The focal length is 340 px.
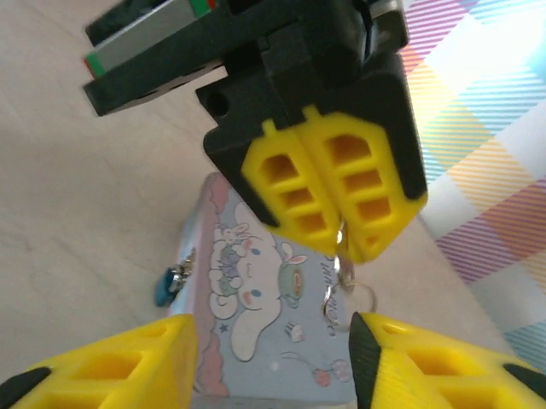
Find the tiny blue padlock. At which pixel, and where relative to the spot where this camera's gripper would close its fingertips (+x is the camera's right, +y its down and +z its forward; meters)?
(167, 285), offset (-0.082, 0.029, 0.172)

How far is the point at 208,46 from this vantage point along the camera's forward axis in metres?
0.071

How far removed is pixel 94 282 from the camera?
0.262 m

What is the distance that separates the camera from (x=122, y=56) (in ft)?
0.261

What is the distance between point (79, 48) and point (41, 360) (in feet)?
1.172

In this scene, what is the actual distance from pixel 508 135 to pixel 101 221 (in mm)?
559

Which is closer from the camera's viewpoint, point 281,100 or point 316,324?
point 281,100

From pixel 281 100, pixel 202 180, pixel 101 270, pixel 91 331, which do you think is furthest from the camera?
pixel 202 180

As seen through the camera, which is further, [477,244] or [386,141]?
[477,244]

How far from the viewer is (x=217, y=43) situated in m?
0.070

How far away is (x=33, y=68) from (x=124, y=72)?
1.196 ft

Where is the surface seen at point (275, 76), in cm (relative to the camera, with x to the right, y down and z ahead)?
(0.1, -2.7, 7.0)

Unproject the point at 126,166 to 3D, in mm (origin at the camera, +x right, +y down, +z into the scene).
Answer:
(-145, -40, 341)

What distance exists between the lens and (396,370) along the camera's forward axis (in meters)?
0.063

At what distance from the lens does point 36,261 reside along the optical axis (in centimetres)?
25.0

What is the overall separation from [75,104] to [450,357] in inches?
15.71

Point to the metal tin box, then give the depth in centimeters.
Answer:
(255, 346), 21.9 centimeters

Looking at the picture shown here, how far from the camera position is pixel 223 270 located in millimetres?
240

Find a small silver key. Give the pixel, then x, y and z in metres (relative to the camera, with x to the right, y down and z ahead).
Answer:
(339,260), at (0.023, 0.018, 0.110)

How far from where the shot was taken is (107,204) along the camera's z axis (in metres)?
0.306
